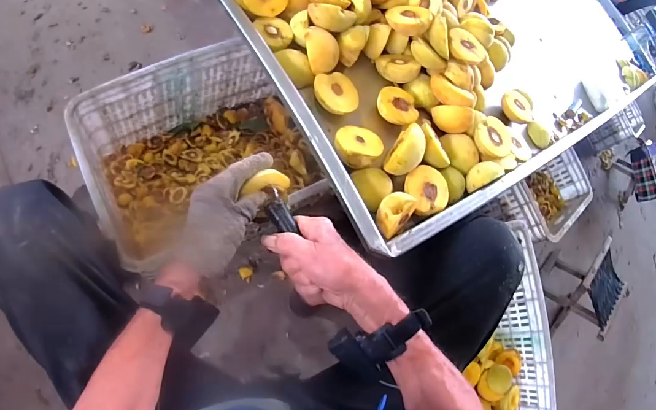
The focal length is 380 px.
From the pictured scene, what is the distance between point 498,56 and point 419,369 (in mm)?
649

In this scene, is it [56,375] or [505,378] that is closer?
[56,375]

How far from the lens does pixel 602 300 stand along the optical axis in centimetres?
90.8

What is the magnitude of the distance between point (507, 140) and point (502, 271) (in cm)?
25.2

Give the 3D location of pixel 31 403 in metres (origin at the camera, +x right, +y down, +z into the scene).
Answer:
(-0.641, 0.428, 0.549)

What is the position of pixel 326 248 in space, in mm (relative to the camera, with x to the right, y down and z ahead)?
(-2, 45, 392)

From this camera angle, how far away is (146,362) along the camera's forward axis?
30.7 cm

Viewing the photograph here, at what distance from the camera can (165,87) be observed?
688 millimetres

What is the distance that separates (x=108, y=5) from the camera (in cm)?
93.7

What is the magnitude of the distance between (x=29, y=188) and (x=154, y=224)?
0.440m

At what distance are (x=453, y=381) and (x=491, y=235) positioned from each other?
205mm

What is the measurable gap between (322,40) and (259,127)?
45.2cm

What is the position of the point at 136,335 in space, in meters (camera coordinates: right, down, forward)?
(-0.179, 0.122, 0.307)

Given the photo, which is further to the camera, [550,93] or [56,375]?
[550,93]

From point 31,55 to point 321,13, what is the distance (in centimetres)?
93.3

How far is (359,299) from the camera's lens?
380mm

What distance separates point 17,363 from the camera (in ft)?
1.884

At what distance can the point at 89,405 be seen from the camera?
0.251 meters

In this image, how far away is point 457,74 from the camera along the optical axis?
567mm

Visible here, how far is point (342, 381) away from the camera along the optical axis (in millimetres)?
460
